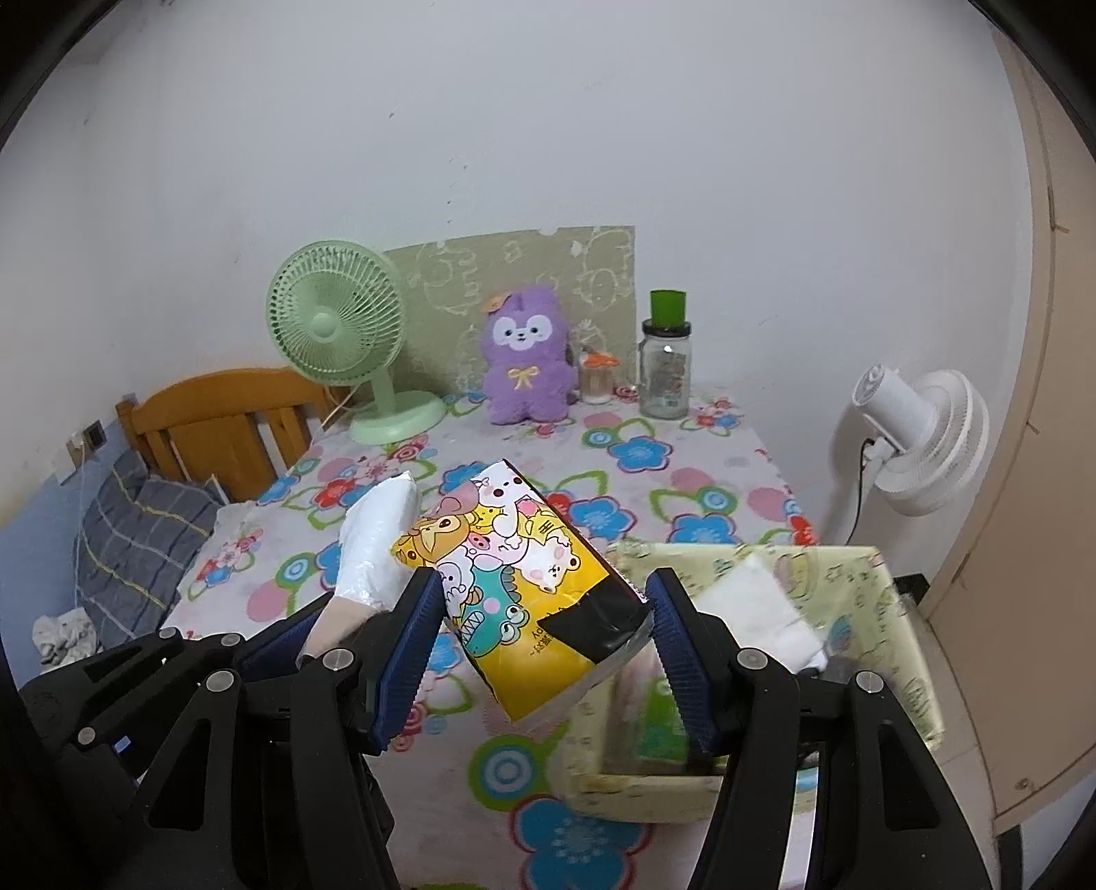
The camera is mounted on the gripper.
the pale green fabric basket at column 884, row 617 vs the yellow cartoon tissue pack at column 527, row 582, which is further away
The pale green fabric basket
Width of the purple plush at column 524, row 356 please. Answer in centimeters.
12.6 cm
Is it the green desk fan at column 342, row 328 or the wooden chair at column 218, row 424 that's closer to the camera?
The green desk fan
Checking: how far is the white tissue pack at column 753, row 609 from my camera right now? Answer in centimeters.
22.2 cm
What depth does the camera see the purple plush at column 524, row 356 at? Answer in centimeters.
59.9 cm
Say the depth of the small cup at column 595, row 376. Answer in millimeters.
639 mm
